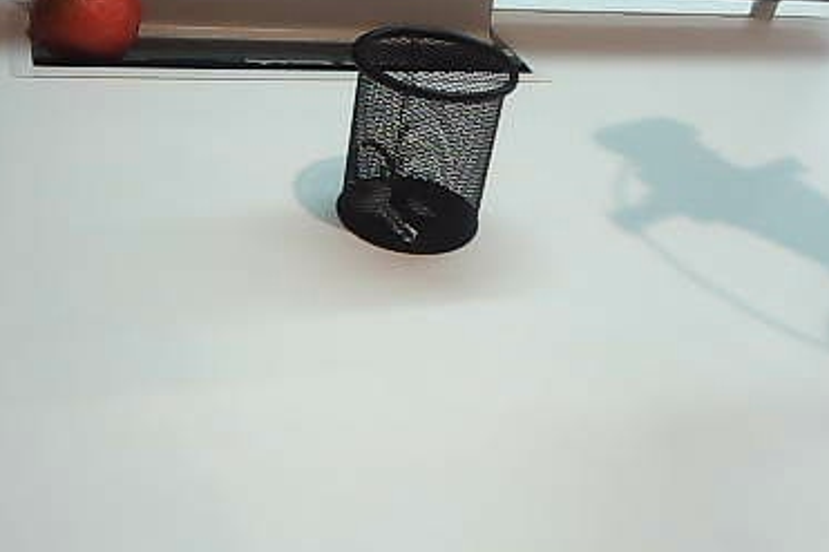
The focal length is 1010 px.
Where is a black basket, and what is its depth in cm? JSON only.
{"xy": [432, 86], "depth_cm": 54.0}
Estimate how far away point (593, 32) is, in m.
0.91
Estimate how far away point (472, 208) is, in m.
0.57
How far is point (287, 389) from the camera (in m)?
0.45
